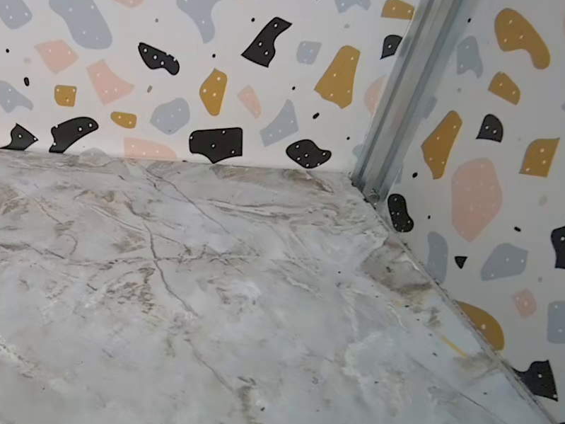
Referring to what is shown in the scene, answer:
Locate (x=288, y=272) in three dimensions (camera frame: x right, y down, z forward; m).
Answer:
(0.002, 0.040, 0.352)

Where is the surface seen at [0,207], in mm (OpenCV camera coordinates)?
(-208, -6, 318)

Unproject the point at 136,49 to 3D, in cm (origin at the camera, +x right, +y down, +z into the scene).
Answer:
(-13.3, -13.9, 43.5)

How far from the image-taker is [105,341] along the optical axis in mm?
247

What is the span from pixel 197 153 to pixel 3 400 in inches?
13.37

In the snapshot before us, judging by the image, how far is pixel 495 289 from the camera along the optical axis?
436mm

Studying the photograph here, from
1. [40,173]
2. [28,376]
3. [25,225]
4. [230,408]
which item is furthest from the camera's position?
[40,173]

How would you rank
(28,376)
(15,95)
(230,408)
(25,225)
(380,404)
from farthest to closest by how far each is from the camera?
(15,95) → (25,225) → (380,404) → (230,408) → (28,376)

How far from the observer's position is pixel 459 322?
357mm

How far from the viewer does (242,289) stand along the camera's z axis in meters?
0.32

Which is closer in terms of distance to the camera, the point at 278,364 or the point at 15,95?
the point at 278,364

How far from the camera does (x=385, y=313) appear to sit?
34.3cm

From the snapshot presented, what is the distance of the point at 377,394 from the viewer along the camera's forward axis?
0.28 metres

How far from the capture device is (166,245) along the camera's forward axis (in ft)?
1.11

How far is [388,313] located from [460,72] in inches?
9.51

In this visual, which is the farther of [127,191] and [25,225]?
[127,191]

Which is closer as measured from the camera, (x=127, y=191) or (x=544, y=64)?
(x=127, y=191)

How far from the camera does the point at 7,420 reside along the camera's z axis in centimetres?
18.8

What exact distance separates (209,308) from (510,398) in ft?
0.56

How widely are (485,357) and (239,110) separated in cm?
28.8

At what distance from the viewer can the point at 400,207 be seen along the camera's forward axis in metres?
0.54

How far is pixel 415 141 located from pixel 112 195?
0.994ft

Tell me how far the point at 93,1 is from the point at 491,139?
341 millimetres
